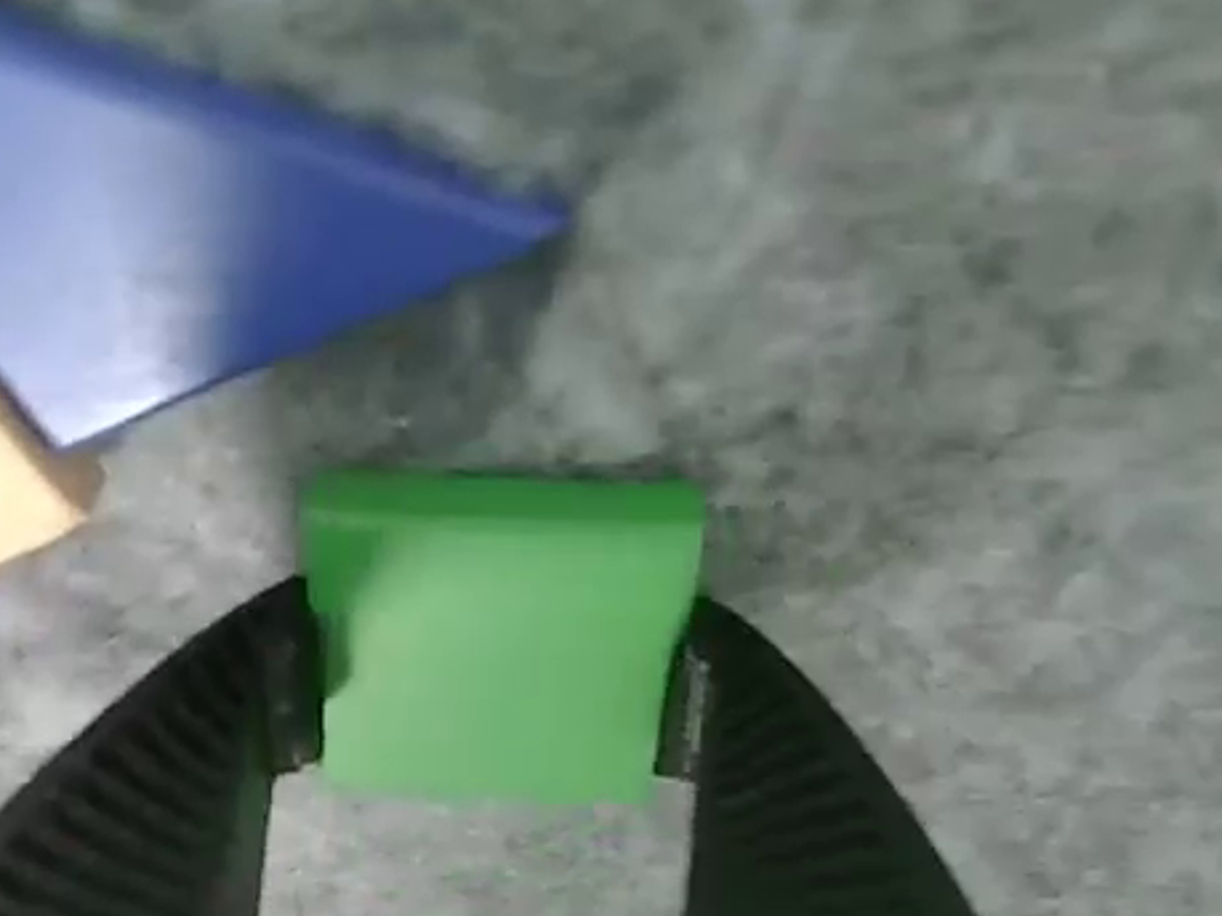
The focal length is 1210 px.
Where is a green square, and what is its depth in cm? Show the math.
Location: (496, 629)
Edges: (290, 628), (707, 646)
Size in the image = √((707 - 290)² + (646 - 628)²) = 417 px
Real size ≈ 4.0 cm
Depth = focal length × real size / size in the image = 1210 × 4.0 / 417 = 11.6 cm
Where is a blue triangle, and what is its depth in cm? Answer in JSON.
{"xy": [107, 254], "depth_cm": 10.1}
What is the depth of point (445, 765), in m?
0.128
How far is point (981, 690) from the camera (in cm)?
12.9
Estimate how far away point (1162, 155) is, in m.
0.097
